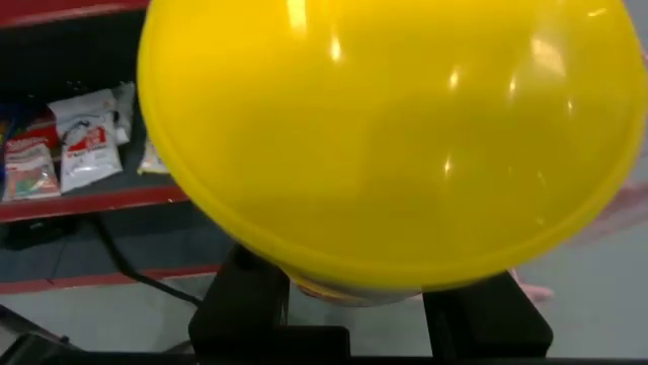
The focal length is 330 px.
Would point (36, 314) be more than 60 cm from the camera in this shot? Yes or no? Yes
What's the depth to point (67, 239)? About 112.5 cm
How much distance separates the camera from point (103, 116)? About 75.0 cm
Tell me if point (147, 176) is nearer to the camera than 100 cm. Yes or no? Yes
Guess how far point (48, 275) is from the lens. About 108.2 cm
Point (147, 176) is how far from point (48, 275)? About 69.6 cm
